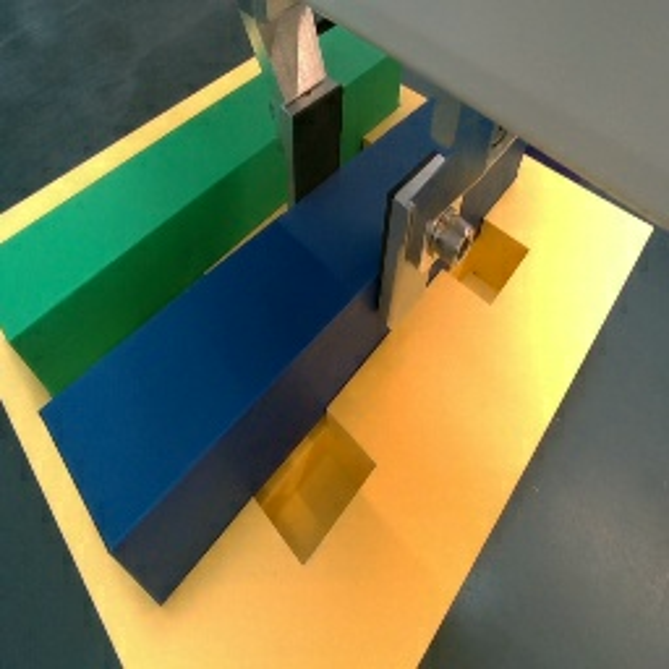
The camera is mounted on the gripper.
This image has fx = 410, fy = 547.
nearest to cam (the spot at pixel x=210, y=155|the spot at pixel x=338, y=531):
the spot at pixel x=338, y=531
distance camera to the spot at pixel x=16, y=239:
5.8 inches
the spot at pixel x=531, y=547 camera depth:
6.6 inches
direct distance the spot at pixel x=531, y=547–the spot at pixel x=16, y=239:
8.6 inches
camera range to the spot at pixel x=325, y=244:
5.1 inches
distance camera to the spot at pixel x=192, y=351:
4.3 inches
range the spot at pixel x=325, y=244 to the spot at pixel x=210, y=155:
2.7 inches
viewer distance to the spot at pixel x=45, y=228:
5.9 inches
